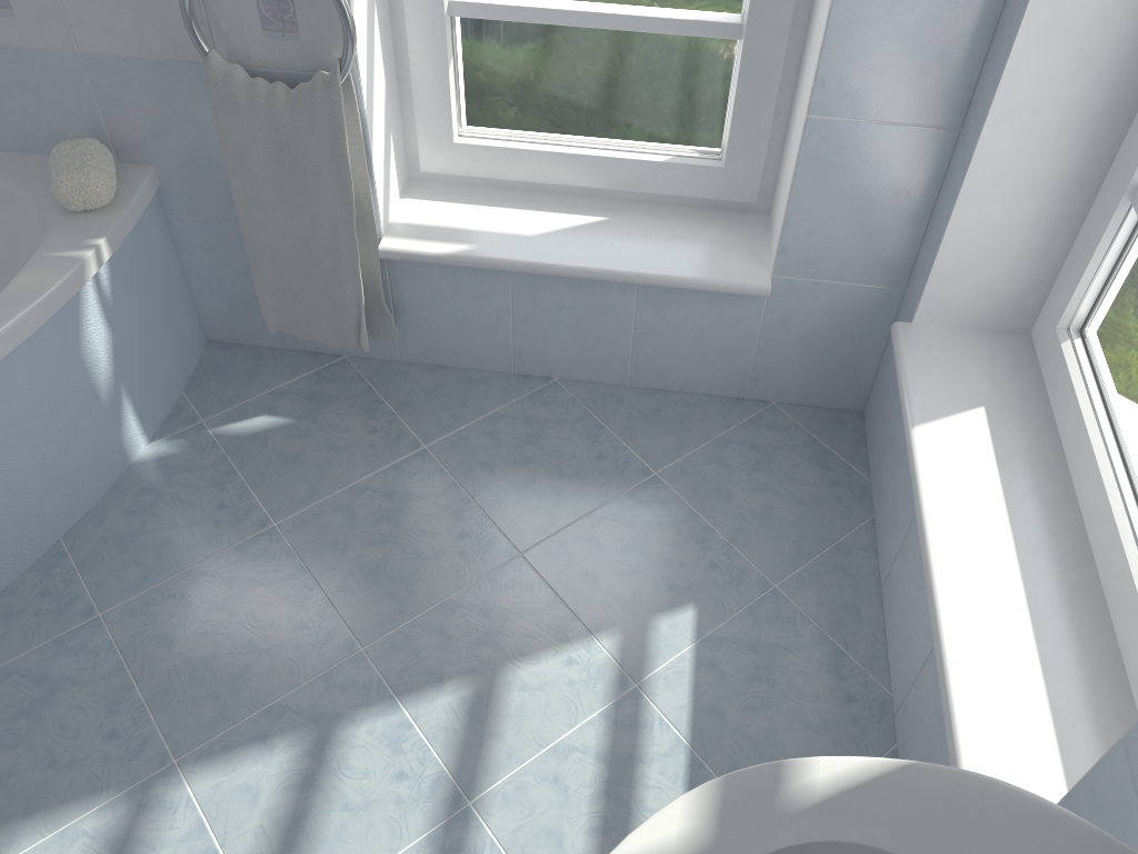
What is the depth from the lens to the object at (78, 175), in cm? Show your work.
Edges: (82, 138), (82, 211)
Physical span across the view ~ 13.3 cm
Apparent span = 211 - 138 = 73 px
Focal length ~ 990 px
Depth = focal length * physical span / apparent span = 990 * 13.3 / 73 = 180.4 cm
